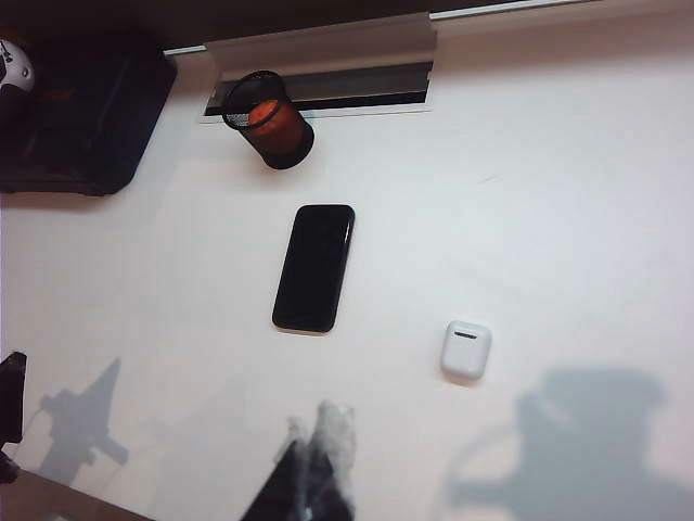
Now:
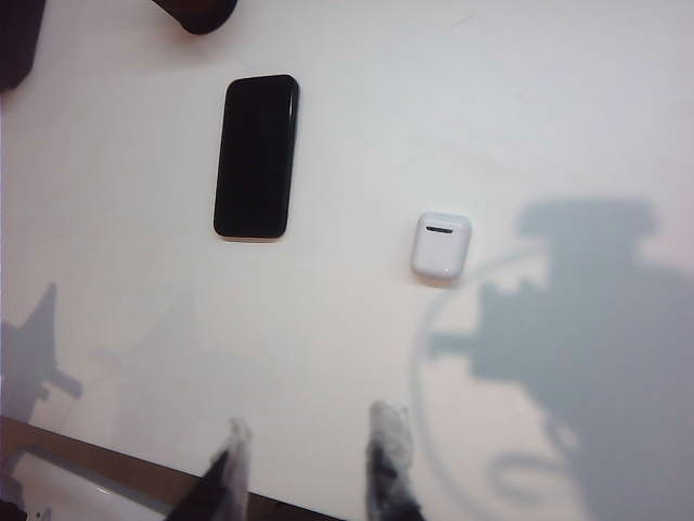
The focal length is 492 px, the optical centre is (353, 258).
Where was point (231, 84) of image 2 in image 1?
[300, 208]
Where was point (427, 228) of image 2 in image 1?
[455, 333]
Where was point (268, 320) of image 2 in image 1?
[310, 404]
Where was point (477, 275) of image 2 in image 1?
[495, 377]
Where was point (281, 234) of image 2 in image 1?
[329, 329]
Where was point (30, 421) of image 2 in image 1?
[72, 485]
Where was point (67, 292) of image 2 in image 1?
[130, 366]
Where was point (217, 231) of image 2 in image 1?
[274, 323]
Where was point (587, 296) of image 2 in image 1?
[588, 402]
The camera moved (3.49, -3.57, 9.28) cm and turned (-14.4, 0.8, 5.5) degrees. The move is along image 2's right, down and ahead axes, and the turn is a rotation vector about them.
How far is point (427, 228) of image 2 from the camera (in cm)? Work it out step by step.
Same point in image 1: (455, 333)
Lens distortion: small
Without the rotation = (455, 333) rotated by (14.4, -0.8, -5.5) degrees = (448, 199)
Shift in y = 199 - 228 = -29 px
Pixels from centre = 199 - 258 = -59 px
Depth = (focal length * move down - pixels from centre * move ahead) / shift = (492 * (-3.57) - (-59) * 9.28) / (-29) = (-1756.44 - (-547.52)) / (-29) = -1208.92 / (-29) = 41.7 cm
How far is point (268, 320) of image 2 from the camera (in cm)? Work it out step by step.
Same point in image 1: (310, 404)
Lens distortion: small
Without the rotation = (310, 404) rotated by (14.4, -0.8, -5.5) degrees = (313, 280)
Shift in x = 313 - 268 = 45 px
Pixels from centre = 313 - 353 = -40 px
Depth = (focal length * move right - pixels from centre * move ahead) / shift = (492 * 3.49 - (-40) * 9.28) / 45 = (1717.08 - (-371.2)) / 45 = 2088.28 / 45 = 46.4 cm
